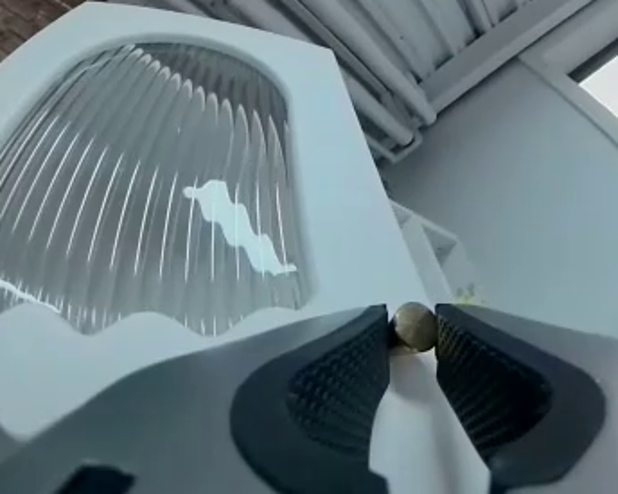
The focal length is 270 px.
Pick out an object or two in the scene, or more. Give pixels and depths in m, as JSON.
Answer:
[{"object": "little round knob", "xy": [414, 327], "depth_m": 0.109}]

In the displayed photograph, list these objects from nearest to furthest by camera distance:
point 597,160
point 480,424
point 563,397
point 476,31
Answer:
point 563,397
point 480,424
point 597,160
point 476,31

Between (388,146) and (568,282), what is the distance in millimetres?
1026

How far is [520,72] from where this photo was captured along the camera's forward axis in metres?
0.919

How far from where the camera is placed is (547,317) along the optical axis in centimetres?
76.7

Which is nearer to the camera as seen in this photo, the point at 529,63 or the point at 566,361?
the point at 566,361

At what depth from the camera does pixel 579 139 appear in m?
0.695

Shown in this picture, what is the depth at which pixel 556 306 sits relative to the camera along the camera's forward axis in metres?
0.746

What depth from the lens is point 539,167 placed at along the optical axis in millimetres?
835

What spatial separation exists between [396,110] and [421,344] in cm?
141.3

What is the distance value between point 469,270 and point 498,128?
0.805 m

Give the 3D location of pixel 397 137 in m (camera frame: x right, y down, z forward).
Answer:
(0.403, -0.515, 1.165)

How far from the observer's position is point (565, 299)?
0.722 meters

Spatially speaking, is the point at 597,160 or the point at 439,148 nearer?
the point at 597,160

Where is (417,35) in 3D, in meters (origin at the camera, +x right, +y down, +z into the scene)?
(0.507, -1.108, 1.063)

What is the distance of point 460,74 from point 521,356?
1.569 m

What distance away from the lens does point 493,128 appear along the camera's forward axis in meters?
1.025

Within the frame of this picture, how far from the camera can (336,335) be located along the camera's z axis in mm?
94
